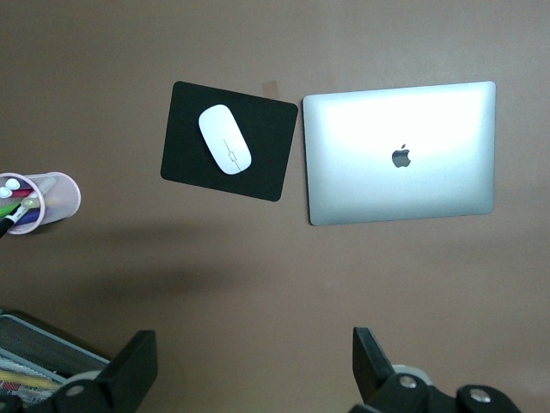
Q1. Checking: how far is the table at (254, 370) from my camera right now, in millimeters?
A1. ~610 millimeters.

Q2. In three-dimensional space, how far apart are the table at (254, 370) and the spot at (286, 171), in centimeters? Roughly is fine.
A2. ~37 centimeters.

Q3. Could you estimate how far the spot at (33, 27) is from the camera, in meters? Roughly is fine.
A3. ~0.53 meters.

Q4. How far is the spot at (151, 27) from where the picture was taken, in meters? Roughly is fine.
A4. ~0.52 meters.

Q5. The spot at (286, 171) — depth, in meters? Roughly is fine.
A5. ~0.55 meters.

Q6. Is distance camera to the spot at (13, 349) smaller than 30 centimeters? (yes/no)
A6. No.

